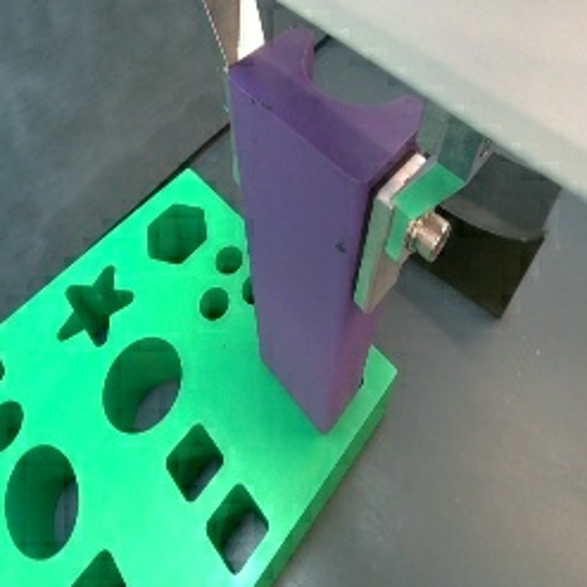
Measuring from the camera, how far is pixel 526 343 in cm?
30.2

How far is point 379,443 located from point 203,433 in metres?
0.125

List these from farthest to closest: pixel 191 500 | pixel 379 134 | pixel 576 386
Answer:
pixel 576 386 > pixel 191 500 > pixel 379 134

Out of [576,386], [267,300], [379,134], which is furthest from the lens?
[576,386]

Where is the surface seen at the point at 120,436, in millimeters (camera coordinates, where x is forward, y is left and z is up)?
(227, 108, -67)

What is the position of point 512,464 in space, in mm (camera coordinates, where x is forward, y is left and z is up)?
(260, -152, -90)

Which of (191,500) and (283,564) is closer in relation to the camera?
(283,564)

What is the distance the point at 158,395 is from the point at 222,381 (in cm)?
8.0

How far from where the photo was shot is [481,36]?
0.205 feet

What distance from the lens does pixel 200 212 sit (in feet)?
1.044

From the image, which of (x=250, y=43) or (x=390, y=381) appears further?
(x=390, y=381)

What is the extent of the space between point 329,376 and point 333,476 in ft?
0.249

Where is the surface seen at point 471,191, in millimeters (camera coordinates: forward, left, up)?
(365, -173, 75)

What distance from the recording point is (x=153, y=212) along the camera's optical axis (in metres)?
0.317

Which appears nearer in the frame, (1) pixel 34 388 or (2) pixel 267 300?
(2) pixel 267 300

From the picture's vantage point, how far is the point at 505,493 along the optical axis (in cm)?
25.2

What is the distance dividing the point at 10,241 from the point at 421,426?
0.367 metres

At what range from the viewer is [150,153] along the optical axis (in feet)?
1.277

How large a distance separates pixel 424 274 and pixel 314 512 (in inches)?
7.38

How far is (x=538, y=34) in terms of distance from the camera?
0.193 feet

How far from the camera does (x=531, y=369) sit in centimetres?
29.2

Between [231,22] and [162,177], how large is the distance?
0.992ft

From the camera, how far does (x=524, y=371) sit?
0.291m
